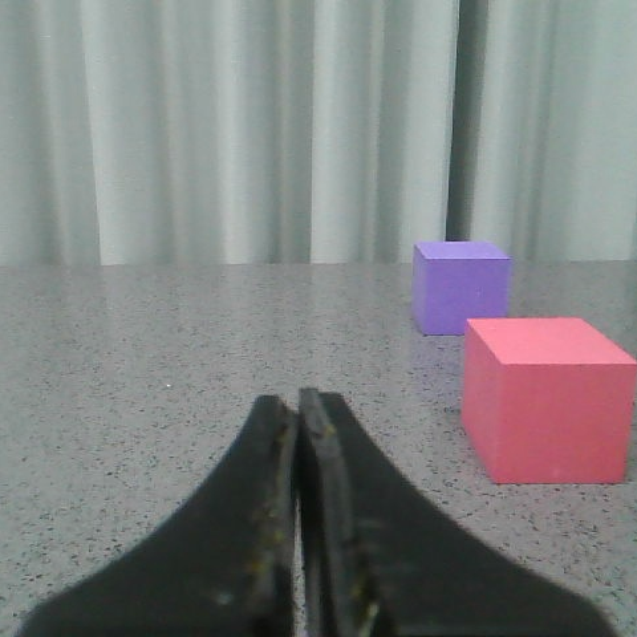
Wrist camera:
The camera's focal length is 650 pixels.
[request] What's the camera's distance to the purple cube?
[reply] 48.1 centimeters
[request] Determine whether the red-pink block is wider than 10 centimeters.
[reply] No
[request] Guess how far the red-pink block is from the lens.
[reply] 29.1 centimeters
